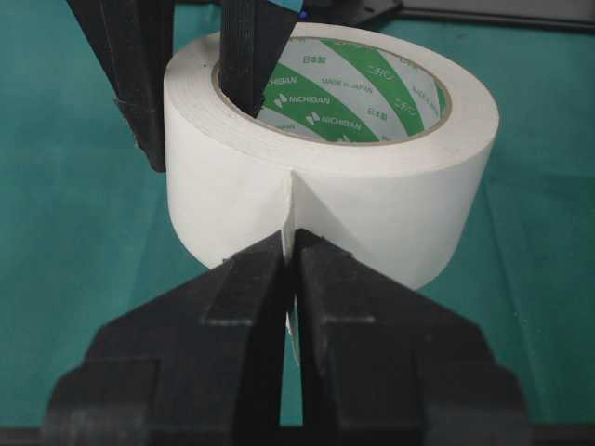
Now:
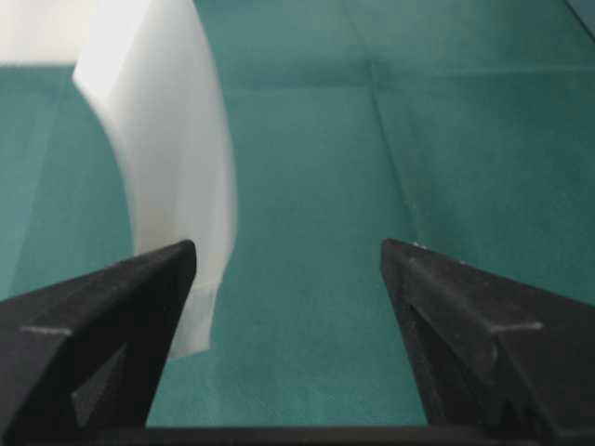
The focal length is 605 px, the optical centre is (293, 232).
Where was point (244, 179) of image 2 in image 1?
hidden
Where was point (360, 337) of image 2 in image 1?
out of view
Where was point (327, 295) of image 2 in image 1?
hidden
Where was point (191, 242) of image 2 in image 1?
on the gripper
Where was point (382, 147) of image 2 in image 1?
[492, 246]
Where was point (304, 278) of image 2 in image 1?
hidden
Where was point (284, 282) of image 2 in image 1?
hidden
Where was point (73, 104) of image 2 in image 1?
hidden
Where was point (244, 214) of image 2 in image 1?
hidden
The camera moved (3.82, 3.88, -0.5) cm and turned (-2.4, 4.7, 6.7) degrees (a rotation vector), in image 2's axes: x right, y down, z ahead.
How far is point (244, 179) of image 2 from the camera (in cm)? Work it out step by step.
Same point in image 1: hidden, so can't triangulate
Estimated depth ≈ 40.4 cm
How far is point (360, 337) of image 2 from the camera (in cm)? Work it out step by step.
Same point in image 1: out of view, so can't triangulate
Estimated depth ≈ 32.8 cm
